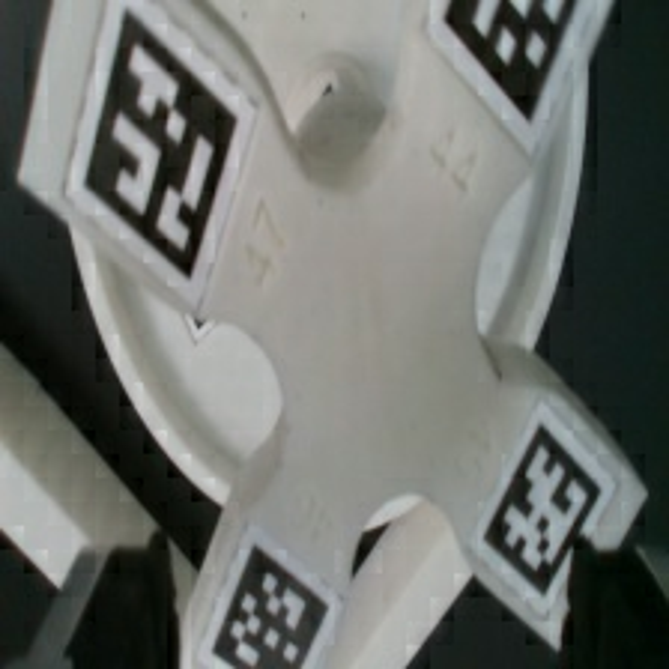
**Given 500 mm, is pixel (198, 542) nearer the camera than that? Return a boolean.**
True

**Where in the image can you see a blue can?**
There isn't a blue can in this view.

**From the camera's point of view, which is nearer: the square tag near (162, 144) or pixel (306, 598)? Reply in plain English.**
The square tag near (162, 144), I think.

